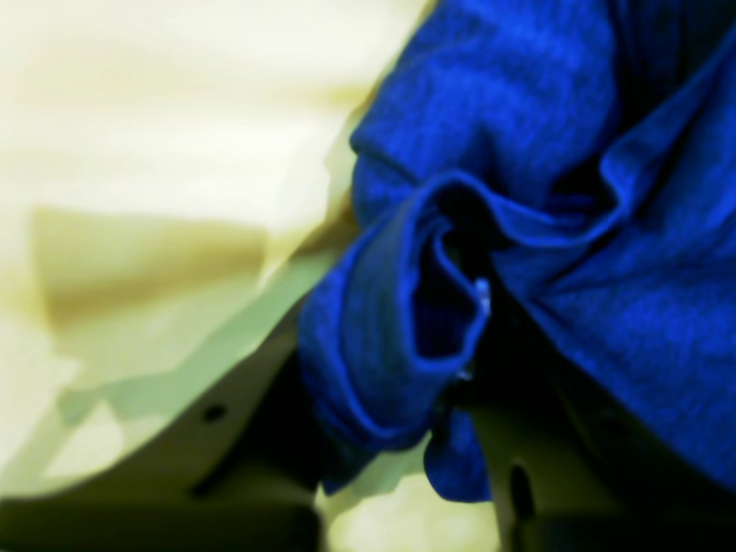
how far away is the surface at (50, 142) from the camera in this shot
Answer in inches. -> Roughly 4 in
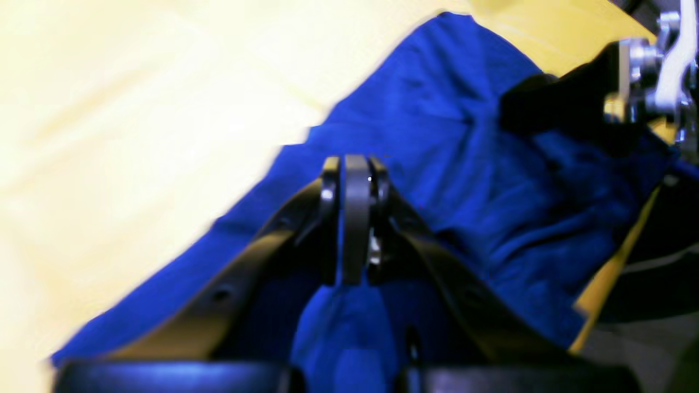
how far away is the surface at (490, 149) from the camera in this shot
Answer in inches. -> Roughly 10 in
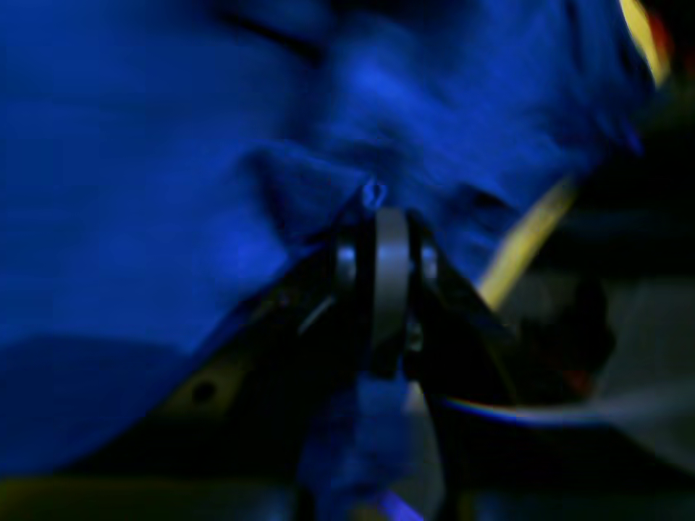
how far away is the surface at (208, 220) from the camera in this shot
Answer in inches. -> Roughly 5 in
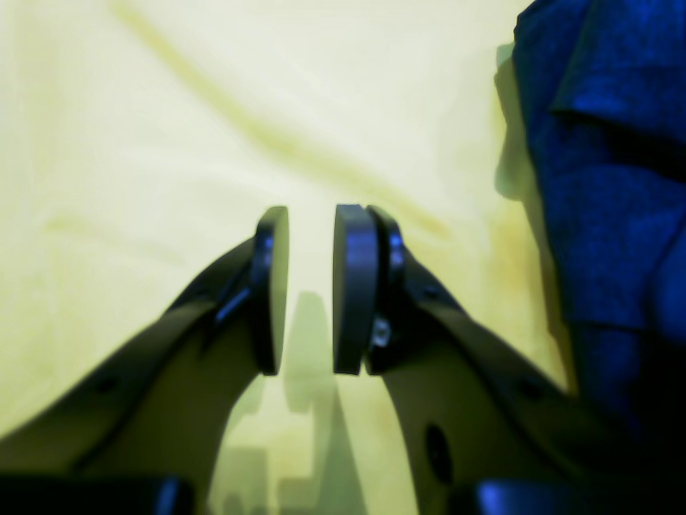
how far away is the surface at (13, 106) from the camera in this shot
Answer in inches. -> Roughly 7 in
